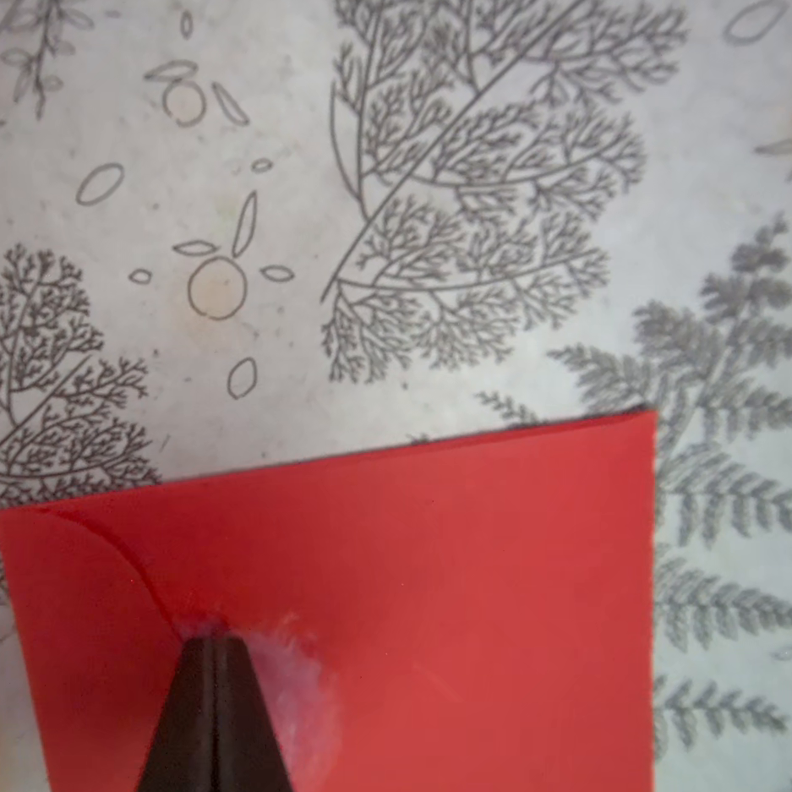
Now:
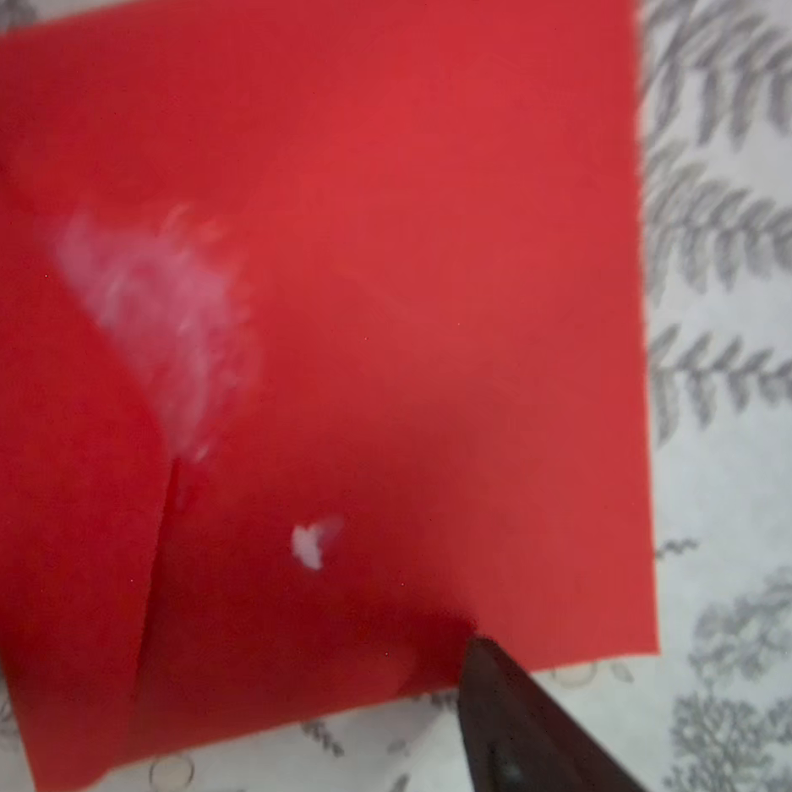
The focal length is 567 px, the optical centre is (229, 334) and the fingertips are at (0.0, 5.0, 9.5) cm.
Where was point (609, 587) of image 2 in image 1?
out of view
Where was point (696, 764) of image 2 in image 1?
out of view
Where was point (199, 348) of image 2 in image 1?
[291, 715]
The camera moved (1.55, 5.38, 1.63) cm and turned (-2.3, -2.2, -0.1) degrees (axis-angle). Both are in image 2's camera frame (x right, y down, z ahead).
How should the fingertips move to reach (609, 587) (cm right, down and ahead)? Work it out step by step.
Same point in image 1: out of view, so can't triangulate
Estimated depth ≈ 9.2 cm
Right of the camera ≈ 6.2 cm
Down from the camera ≈ 3.8 cm
From the fingertips = (right, down, depth) − fingertips = (6.2, 3.8, 9.2) − (0.0, 5.0, 9.5) = (6.2, -1.2, -0.3) cm
Between the fingers? no
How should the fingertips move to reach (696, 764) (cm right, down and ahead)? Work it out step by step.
Same point in image 1: out of view, so can't triangulate
Estimated depth ≈ 10.1 cm
Right of the camera ≈ 8.4 cm
Down from the camera ≈ 7.2 cm
From the fingertips = (right, down, depth) − fingertips = (8.4, 7.2, 10.1) − (0.0, 5.0, 9.5) = (8.4, 2.2, 0.6) cm
Between the fingers? no
